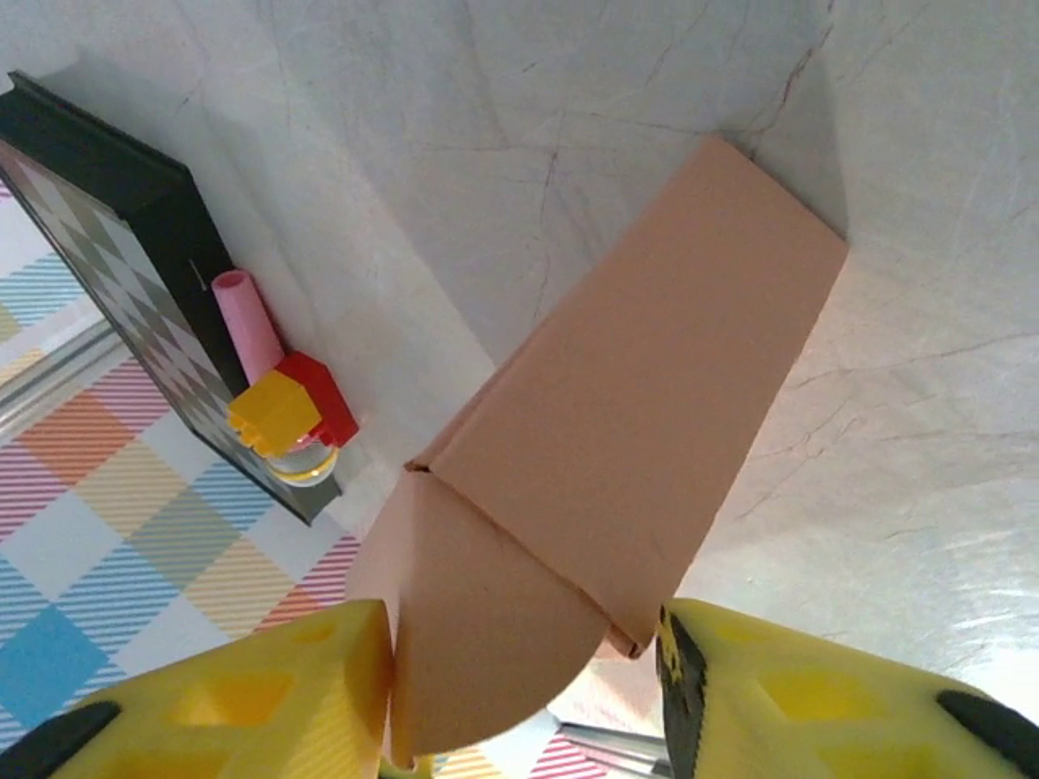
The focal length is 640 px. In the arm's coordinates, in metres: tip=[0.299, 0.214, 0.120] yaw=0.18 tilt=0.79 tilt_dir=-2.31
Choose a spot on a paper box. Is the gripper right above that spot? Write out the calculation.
Paper box: at (536, 536)
Where the gripper would land: (522, 632)
Offset right in the picture ≈ -0.004 m
Offset up in the picture ≈ 0.011 m
Picture right, in the arm's axes = (cos(yaw), sin(yaw)) = (cos(0.18), sin(0.18)) = (0.984, 0.179)
Picture up, in the arm's axes = (-sin(yaw), cos(yaw)) = (-0.179, 0.984)
Move = offset right × picture right + offset up × picture up = -0.004 × (0.984, 0.179) + 0.011 × (-0.179, 0.984) = (-0.006, 0.010) m
Goal = tip + move = (0.299, 0.214) + (-0.006, 0.010) = (0.293, 0.224) m
Distance to move = √((-0.006)² + 0.010²) = 0.012 m
Lined up (within 0.02 m)? 0.012 < 0.02, so yes
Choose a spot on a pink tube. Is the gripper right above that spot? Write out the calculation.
Pink tube: at (250, 328)
Where the gripper would land: (522, 632)
Offset right in the picture ≈ -0.275 m
Offset up in the picture ≈ -0.181 m (measured parallel to the ground, though from here the point appears above the landing spot)
Picture right, in the arm's axes = (cos(yaw), sin(yaw)) = (cos(0.18), sin(0.18)) = (0.984, 0.179)
Picture up, in the arm's axes = (-sin(yaw), cos(yaw)) = (-0.179, 0.984)
Move = offset right × picture right + offset up × picture up = -0.275 × (0.984, 0.179) + (-0.181) × (-0.179, 0.984) = (-0.238, -0.227) m
Goal = tip + move = (0.299, 0.214) + (-0.238, -0.227) = (0.061, -0.013) m
Distance to move = √((-0.238)² + (-0.227)²) = 0.329 m
Lined up (within 0.02 m)? 0.329 ≥ 0.02, so no
